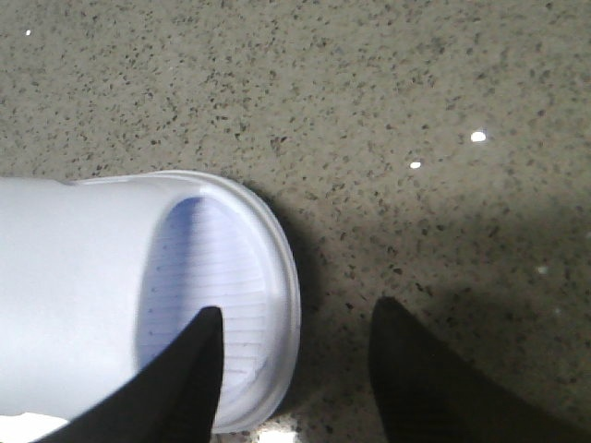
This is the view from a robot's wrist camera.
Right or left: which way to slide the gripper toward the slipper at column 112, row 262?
To center on the slipper at column 112, row 262, the arm must translate left.

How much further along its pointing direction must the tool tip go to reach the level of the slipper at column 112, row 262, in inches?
Along the gripper's pointing direction, the slipper at column 112, row 262 lies ahead of the fingertips by 1.5 in.

